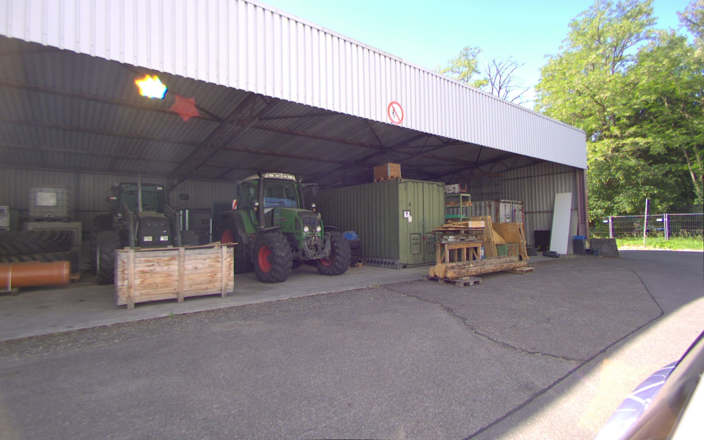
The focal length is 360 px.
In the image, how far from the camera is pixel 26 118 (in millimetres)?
11435

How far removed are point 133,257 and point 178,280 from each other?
0.85 metres

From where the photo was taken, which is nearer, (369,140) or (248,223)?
(248,223)

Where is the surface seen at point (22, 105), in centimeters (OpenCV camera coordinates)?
(-943, -308, 1055)

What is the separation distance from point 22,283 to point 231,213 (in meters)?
4.80

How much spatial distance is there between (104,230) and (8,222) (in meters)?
5.13

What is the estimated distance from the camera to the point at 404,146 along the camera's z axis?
17.2 m

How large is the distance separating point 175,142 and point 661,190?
94.2 feet

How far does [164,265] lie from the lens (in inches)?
261

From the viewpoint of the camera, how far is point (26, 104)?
1052 centimetres

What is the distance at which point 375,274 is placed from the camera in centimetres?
1036

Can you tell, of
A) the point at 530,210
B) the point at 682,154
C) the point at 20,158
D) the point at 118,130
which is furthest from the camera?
the point at 682,154

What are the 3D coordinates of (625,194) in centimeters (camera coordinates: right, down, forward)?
(1933, -145, 2530)

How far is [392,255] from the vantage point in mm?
12156

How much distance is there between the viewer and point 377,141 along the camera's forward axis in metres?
16.5

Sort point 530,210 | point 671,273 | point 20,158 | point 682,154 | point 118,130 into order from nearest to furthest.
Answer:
point 671,273
point 118,130
point 20,158
point 530,210
point 682,154

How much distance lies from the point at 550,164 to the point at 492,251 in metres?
8.03

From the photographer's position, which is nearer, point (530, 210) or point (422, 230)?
point (422, 230)

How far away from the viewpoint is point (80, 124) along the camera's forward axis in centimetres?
1211

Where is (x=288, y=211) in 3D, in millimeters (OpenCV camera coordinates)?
(-1635, -115, 10031)

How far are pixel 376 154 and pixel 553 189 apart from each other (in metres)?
9.18

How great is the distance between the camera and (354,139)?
52.3 ft

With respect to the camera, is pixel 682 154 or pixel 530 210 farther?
pixel 682 154
